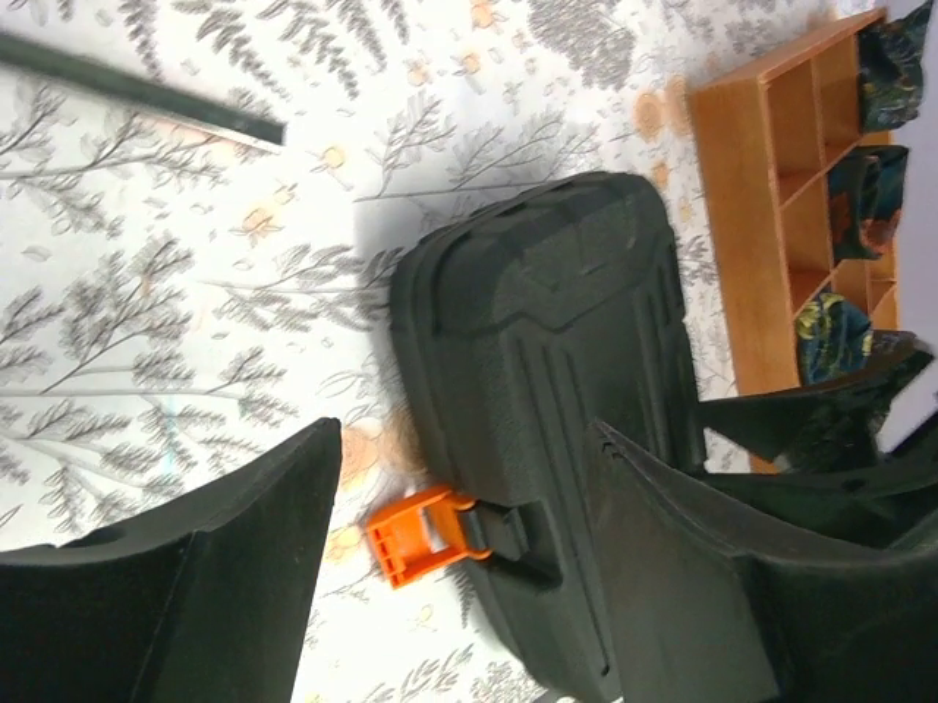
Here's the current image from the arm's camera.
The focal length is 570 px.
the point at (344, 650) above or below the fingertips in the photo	Below.
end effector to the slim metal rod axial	0.10 metres.
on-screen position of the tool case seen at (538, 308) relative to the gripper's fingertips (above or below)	Above.
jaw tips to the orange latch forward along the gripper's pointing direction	0.02 metres.
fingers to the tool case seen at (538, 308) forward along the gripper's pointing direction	0.07 metres.
